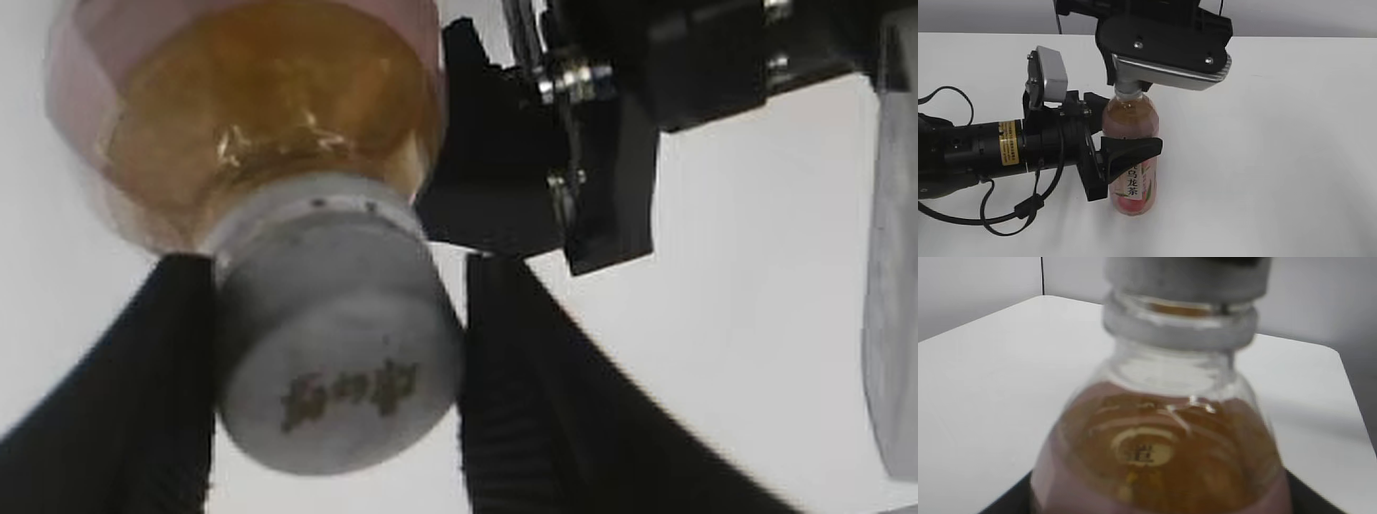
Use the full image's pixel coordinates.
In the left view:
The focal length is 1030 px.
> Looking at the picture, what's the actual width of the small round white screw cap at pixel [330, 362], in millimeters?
I'd put it at 26 mm.
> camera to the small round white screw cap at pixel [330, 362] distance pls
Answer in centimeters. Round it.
Roughly 11 cm.
